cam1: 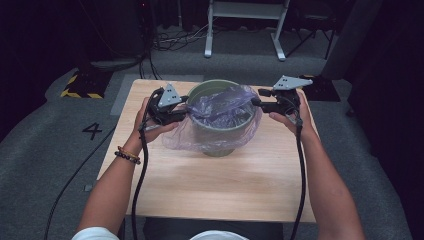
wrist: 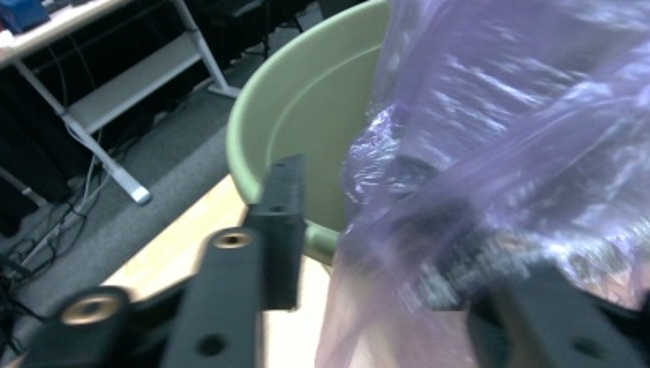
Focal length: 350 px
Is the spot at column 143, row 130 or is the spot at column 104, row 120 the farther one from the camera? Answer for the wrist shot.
spot at column 143, row 130
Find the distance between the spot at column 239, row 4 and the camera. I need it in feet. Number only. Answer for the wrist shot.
5.8
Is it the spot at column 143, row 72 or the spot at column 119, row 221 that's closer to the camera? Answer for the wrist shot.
spot at column 119, row 221
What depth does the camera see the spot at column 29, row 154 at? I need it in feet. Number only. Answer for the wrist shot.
5.3
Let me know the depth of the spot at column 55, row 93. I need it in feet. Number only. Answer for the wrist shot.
5.3
